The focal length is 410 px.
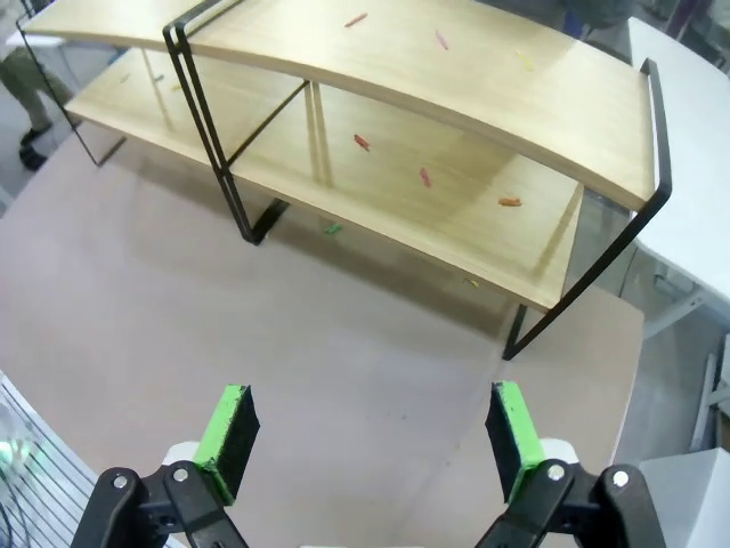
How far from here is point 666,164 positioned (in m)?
0.215

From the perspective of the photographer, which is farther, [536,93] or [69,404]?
[69,404]

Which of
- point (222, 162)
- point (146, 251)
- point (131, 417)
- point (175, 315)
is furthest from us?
point (146, 251)

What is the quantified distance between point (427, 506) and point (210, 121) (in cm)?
49.4

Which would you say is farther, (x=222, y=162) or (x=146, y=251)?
(x=146, y=251)

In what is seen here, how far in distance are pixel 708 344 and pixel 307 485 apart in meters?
1.655

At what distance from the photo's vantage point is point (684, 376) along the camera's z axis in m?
1.192

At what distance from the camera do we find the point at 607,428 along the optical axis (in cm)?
47.2

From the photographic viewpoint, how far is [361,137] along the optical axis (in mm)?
483

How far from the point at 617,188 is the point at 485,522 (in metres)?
0.405

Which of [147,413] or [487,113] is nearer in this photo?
[487,113]

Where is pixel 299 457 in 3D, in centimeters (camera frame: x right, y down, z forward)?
(-8.0, 21.4, 47.1)

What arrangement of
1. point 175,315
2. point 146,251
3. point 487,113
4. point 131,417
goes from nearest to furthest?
point 487,113 → point 131,417 → point 175,315 → point 146,251

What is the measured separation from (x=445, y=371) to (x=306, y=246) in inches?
10.46

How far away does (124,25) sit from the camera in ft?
1.108

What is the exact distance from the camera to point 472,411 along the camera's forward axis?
0.493m

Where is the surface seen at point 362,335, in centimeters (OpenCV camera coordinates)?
(-0.4, 6.9, 53.9)

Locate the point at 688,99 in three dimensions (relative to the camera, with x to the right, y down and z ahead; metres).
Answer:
(0.873, -0.492, 0.791)

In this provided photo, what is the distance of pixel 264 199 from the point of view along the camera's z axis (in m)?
0.637

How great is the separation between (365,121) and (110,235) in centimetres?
46.8

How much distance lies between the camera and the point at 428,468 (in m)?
0.463

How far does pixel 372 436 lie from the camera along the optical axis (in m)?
0.482

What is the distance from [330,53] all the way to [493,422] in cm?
28.0
